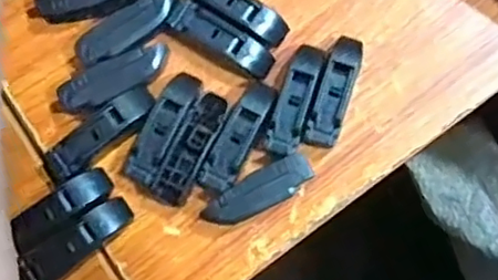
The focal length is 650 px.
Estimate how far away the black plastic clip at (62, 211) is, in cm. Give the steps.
Opposite edges: (13, 238), (108, 176)
Physical size ≈ 5.4 cm
Apparent size = √((108 − 13)² + (238 − 176)²) = 113 px
Depth = focal length × physical size / apparent size = 650 × 5.4 / 113 = 31.1 cm
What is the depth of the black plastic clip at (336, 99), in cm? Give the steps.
Opposite edges: (350, 38), (316, 147)
Physical size ≈ 5.6 cm
Apparent size = √((350 − 316)² + (147 − 38)²) = 114 px
Depth = focal length × physical size / apparent size = 650 × 5.6 / 114 = 31.9 cm
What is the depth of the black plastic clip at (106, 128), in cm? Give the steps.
Opposite edges: (49, 173), (150, 92)
Physical size ≈ 6.3 cm
Apparent size = √((150 − 49)² + (173 − 92)²) = 129 px
Depth = focal length × physical size / apparent size = 650 × 6.3 / 129 = 31.7 cm
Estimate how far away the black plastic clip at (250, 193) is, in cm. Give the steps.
Opposite edges: (204, 219), (308, 160)
Physical size ≈ 5.7 cm
Apparent size = √((308 − 204)² + (219 − 160)²) = 120 px
Depth = focal length × physical size / apparent size = 650 × 5.7 / 120 = 30.9 cm
